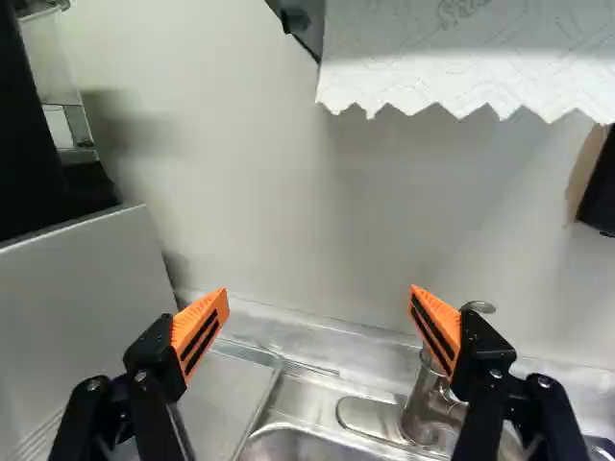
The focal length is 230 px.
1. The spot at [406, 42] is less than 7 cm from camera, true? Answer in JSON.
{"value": false}
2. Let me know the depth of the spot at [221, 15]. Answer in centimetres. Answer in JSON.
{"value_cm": 30.4}
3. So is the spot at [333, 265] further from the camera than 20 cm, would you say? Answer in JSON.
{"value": true}
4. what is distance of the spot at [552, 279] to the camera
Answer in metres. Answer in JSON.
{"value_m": 0.322}
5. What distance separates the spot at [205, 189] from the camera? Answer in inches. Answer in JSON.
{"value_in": 16.6}
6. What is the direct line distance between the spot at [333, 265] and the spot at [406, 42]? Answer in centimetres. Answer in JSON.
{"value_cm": 32.5}
